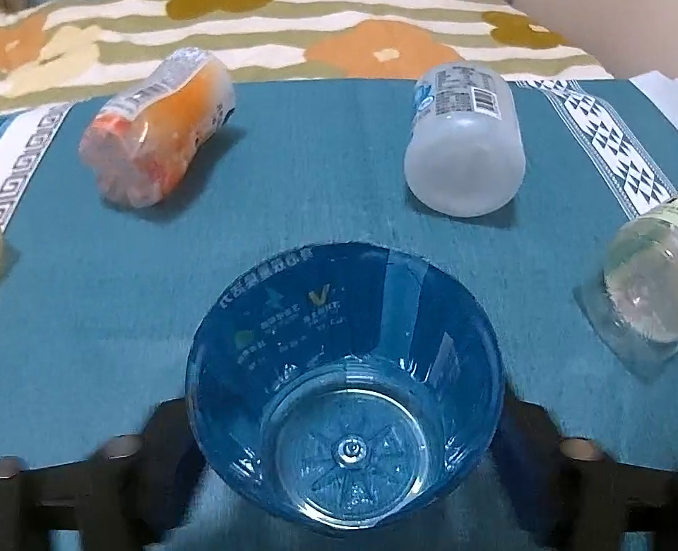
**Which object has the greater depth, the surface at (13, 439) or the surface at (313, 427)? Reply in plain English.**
I'd go with the surface at (13, 439).

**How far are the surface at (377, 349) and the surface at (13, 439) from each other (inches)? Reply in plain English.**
About 6.5 in apart.

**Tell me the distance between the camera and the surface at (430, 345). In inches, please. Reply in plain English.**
It's about 4.2 in away.

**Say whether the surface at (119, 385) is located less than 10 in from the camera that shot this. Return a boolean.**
true

